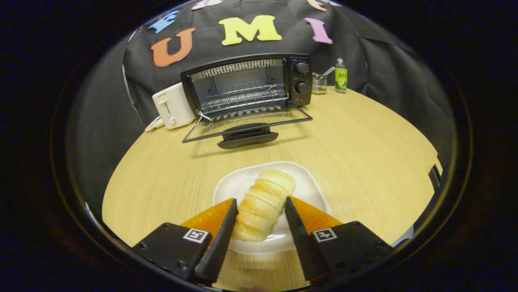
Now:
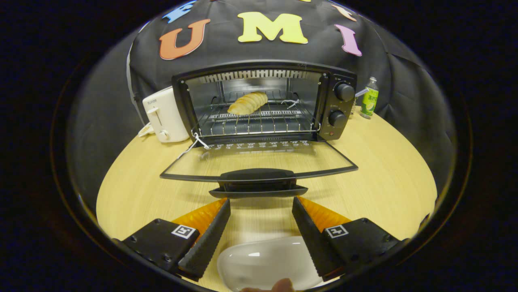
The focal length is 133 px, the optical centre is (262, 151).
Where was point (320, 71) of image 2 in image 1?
[281, 57]
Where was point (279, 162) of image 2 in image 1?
[262, 121]
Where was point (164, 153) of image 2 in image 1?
[171, 137]
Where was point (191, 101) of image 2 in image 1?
[195, 89]
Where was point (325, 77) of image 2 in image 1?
[285, 60]
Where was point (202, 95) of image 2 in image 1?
[201, 87]
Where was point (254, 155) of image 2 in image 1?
[244, 120]
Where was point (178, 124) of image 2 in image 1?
[185, 110]
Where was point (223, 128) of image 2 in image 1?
[220, 107]
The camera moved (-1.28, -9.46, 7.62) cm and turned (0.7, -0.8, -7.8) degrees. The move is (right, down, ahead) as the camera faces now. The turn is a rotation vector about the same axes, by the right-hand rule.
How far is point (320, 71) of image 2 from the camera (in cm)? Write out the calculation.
Match in image 1: (281, 57)
Lens distortion: too large to triangulate
Depth by eye ≈ 15.6 cm
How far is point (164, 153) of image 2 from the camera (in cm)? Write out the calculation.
Match in image 1: (171, 137)
Lens distortion: too large to triangulate
Depth by eye ≈ 26.4 cm
